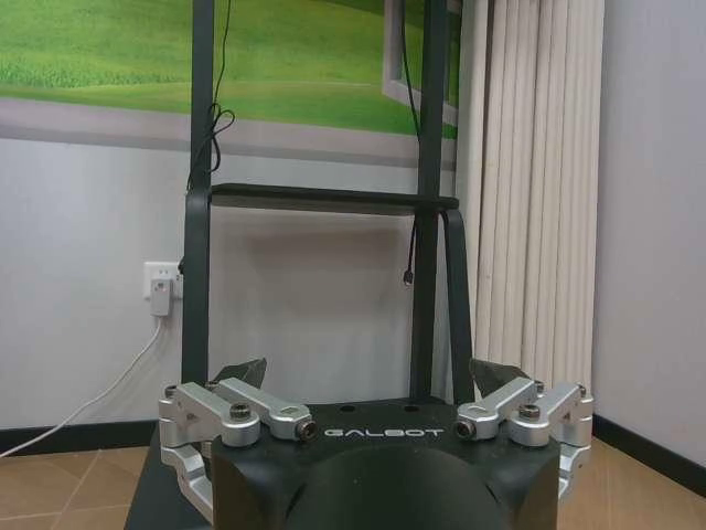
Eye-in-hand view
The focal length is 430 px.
In the actual world, the spot at (141, 136) is how far from the spot at (67, 396)? I need it in centimetres.
60.6 centimeters
How far away from the viewer does the spot at (67, 396) sit? I need it in centimetres.
95.8 centimeters
checking depth order, the spot at (426, 82) or the spot at (406, 198) nearer the camera?
the spot at (406, 198)
How far apart are the spot at (426, 82) and the spot at (621, 479) in real space, point to point? I need it in centimetres.
100.1 centimeters
What distance is the spot at (510, 332) from the camera at? I need it in centimetres.
106.7 centimeters
Quick one: depth of the spot at (152, 296)? I need it in centimetres.
96.2 centimeters
distance from camera to the spot at (621, 479)? I need it in centimetres.
94.5 centimeters
I need the actual distance from the spot at (510, 332) to the spot at (406, 198), not the on-screen one. I need it in centimetres.
48.1 centimeters
